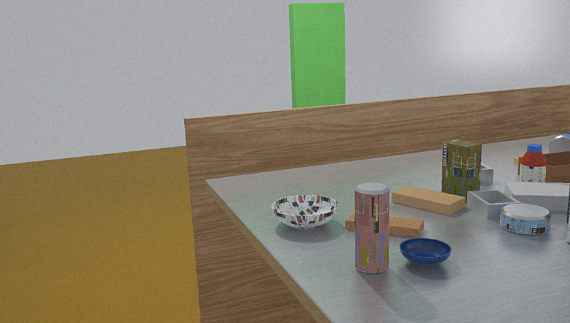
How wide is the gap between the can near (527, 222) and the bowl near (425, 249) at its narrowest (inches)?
6.8 inches
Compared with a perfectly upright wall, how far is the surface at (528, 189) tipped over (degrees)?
90 degrees
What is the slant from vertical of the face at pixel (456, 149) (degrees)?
1 degree
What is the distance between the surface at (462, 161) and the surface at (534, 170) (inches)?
6.9 inches
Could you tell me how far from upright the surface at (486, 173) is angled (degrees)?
1 degree
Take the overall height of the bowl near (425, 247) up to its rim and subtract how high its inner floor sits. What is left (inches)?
0.8 inches
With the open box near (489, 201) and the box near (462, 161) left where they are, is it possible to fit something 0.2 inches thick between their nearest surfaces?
yep
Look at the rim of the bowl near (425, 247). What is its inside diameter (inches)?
3.0 inches
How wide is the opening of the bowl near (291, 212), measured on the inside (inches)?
5.0 inches
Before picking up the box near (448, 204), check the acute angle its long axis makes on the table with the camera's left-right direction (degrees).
46 degrees
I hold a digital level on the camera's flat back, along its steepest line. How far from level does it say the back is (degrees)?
77 degrees
